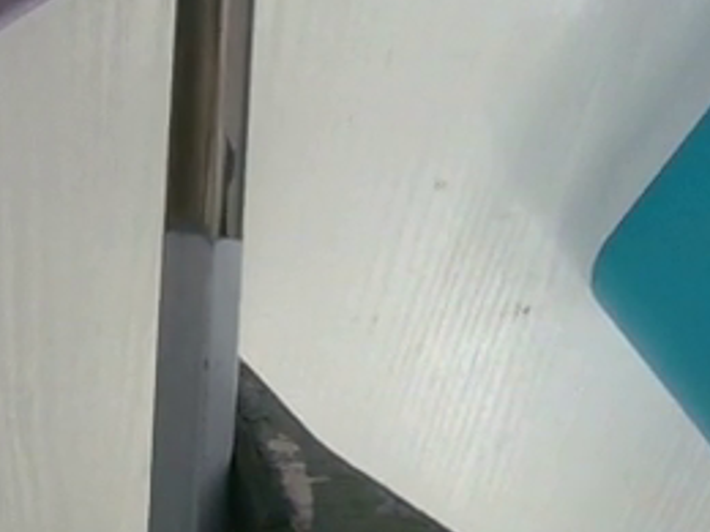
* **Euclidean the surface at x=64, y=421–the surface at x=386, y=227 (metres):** 0.09
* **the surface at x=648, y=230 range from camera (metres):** 0.29
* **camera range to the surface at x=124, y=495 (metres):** 0.30
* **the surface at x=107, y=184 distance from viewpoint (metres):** 0.24
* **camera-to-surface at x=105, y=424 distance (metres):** 0.28
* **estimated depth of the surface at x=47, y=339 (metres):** 0.26
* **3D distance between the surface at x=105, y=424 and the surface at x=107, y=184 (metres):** 0.07
